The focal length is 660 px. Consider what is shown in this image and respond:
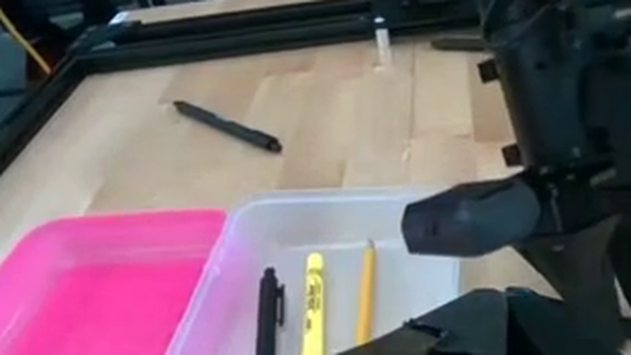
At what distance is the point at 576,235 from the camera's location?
0.254m

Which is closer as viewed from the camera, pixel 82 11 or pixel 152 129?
pixel 152 129

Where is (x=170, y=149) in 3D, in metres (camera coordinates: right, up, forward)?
(-0.112, 0.021, 0.550)

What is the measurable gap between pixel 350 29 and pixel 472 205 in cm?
42.9

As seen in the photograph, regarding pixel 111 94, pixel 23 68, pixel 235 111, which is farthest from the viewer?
pixel 23 68

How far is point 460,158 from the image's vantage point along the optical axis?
455 mm

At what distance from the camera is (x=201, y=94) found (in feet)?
2.044

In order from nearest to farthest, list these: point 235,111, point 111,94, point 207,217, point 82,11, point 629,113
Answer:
point 629,113, point 207,217, point 235,111, point 111,94, point 82,11

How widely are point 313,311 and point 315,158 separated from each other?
17.0 cm

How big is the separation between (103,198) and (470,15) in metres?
0.355

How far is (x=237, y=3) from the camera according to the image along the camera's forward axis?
765 millimetres

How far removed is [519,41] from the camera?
252mm

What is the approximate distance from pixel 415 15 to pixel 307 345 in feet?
1.278

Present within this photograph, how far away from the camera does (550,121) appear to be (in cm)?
25.7

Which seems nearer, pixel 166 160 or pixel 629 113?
pixel 629 113

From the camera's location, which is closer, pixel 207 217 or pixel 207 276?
pixel 207 276

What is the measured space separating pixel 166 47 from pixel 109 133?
0.136 m

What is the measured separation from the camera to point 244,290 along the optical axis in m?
0.379

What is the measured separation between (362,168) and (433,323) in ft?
1.261

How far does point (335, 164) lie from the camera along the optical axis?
48.3 cm

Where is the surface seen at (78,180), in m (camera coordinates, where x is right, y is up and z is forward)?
(-0.177, -0.003, 0.540)

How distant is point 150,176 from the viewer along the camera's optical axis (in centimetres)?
52.4

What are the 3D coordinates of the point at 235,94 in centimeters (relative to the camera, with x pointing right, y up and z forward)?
(-6.8, 7.3, 60.9)
